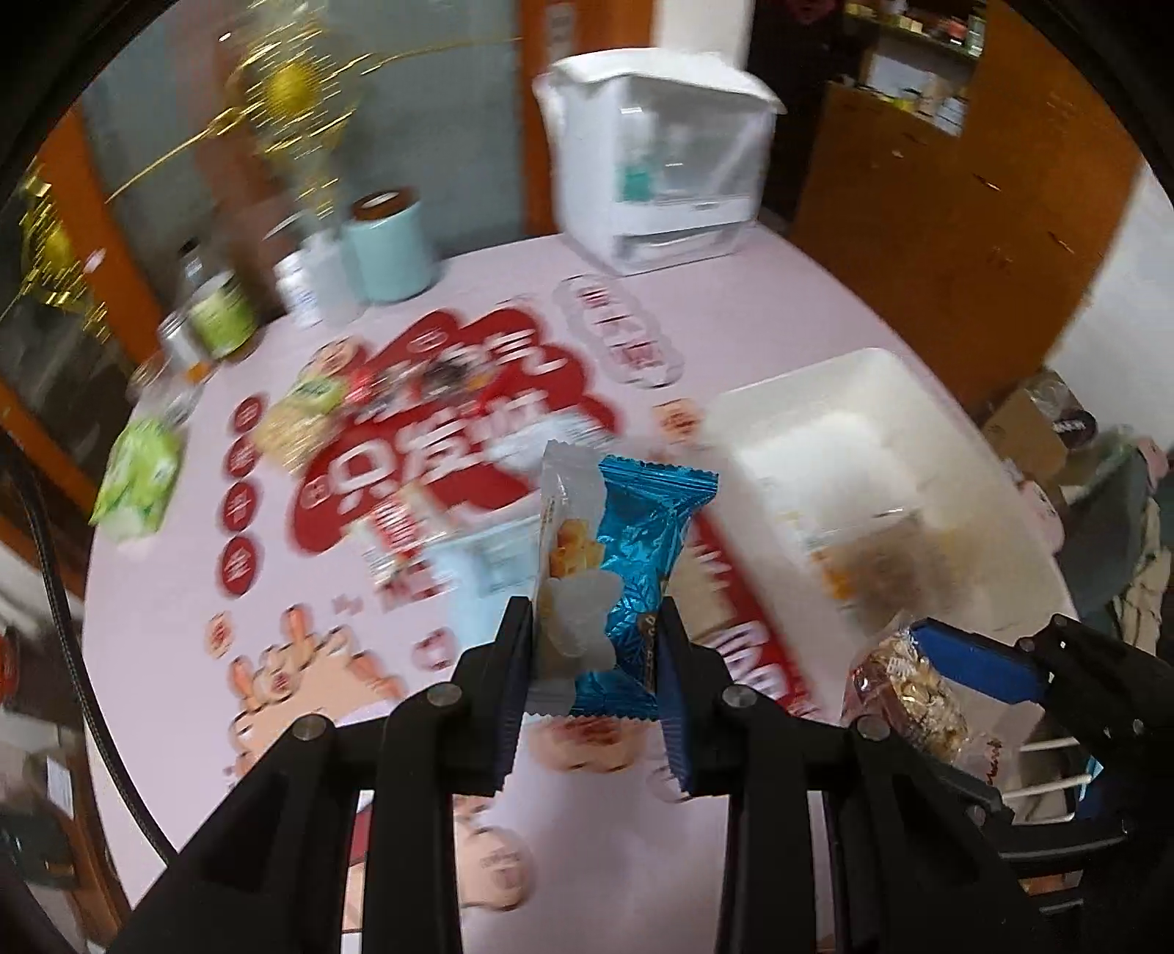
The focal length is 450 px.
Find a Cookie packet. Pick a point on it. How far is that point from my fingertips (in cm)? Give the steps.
Where the fingertips would meet: pixel (583, 615), depth ~ 13.1 cm
Cookie packet: pixel (613, 514), depth ~ 12.1 cm
Forward = object depth - fingertip depth = 12.1 - 13.1 = -1.0 cm
Right of the fingertips ~ 0.8 cm
Down from the fingertips ~ -3.0 cm
Total distance = sqrt(forward**2 + right**2 + down**2) = sqrt((-1.0)**2 + 0.8**2 + (-3.0)**2) = 3.3 cm
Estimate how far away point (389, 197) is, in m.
0.43
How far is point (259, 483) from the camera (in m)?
0.37
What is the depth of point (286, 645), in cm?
29.2
